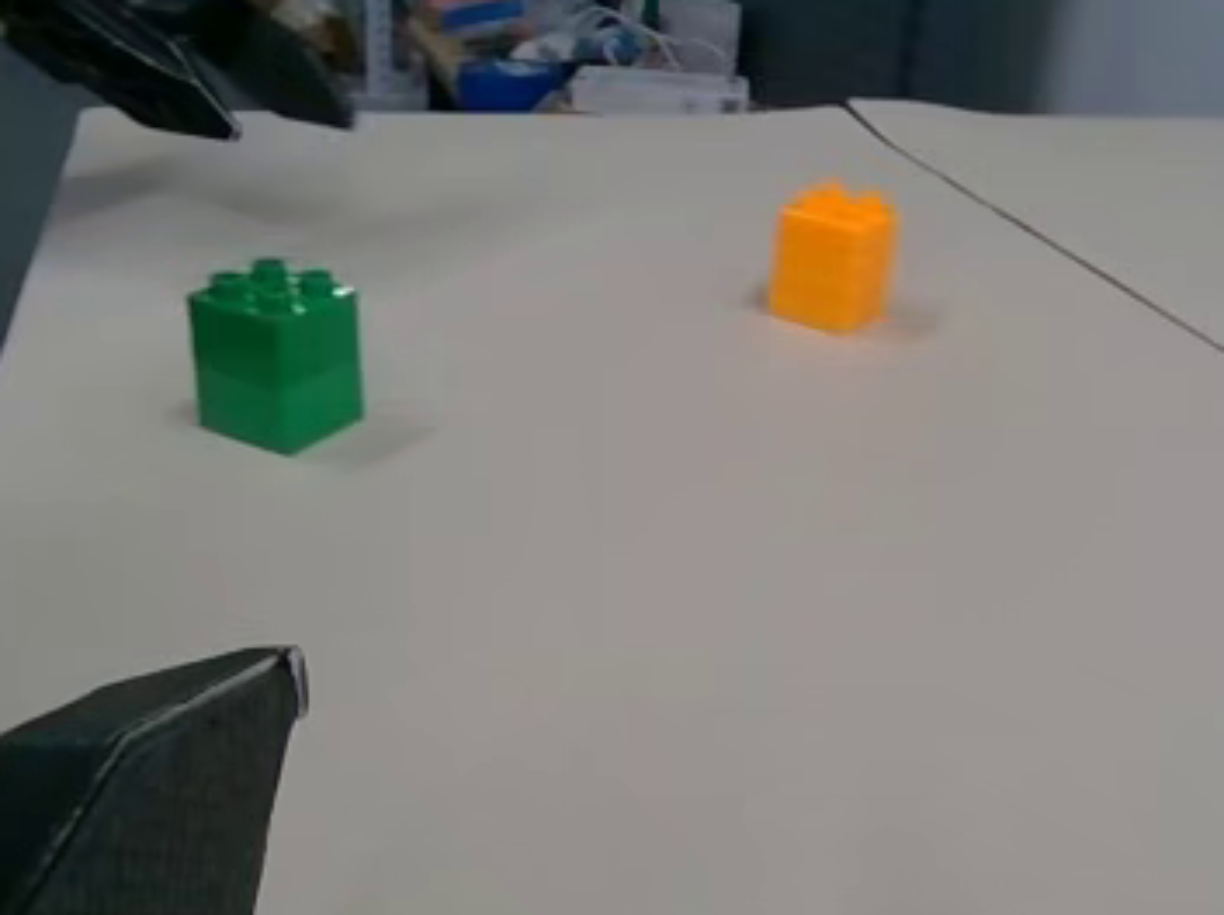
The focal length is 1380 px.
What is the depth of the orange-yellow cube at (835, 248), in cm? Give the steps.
True span: about 4.5 cm
Edge pixels: (822, 326), (845, 193)
Span in the image = sqrt((845 - 822)^2 + (326 - 193)^2) = 135 px
Depth = focal length * true span / span in the image = 1380 * 4.5 / 135 = 46.0 cm
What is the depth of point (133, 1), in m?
0.45
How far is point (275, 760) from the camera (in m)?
0.10
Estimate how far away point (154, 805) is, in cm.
7.5
